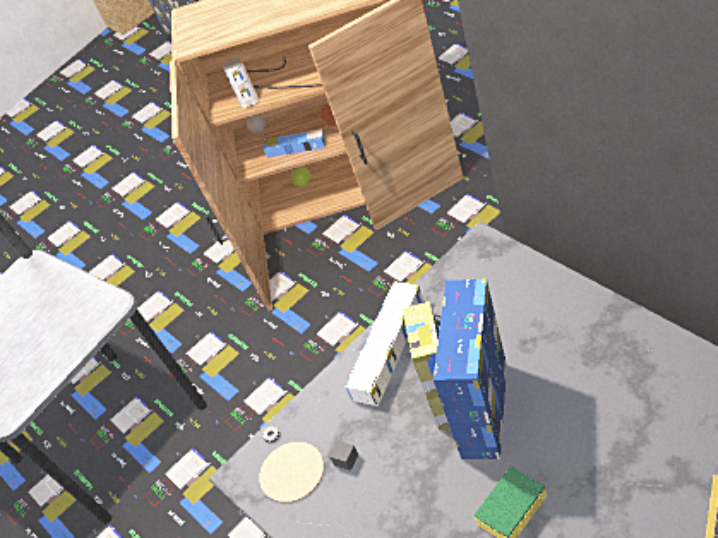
What's the z-distance of the coaster located at (292,472) from the camera? Report lengths in centimeters. Answer: 129 centimeters
Checking: how far is the box located at (382,346) from my camera right now? Report lengths in centimeters. Answer: 135 centimeters
Tell me the distance from the camera to pixel (439,374). Report lengths in centimeters. Answer: 109 centimeters
If I drew a straight line from the box located at (382,346) to the coaster located at (292,472), how long would it be? Report lengths in centimeters. Answer: 23 centimeters
i need the depth for pixel (281,225)
Report lengths in centimeters. Answer: 287 centimeters
Determine the additional camera distance of pixel (420,295) over pixel (499,484). Report lengths in centimeters. Answer: 27 centimeters
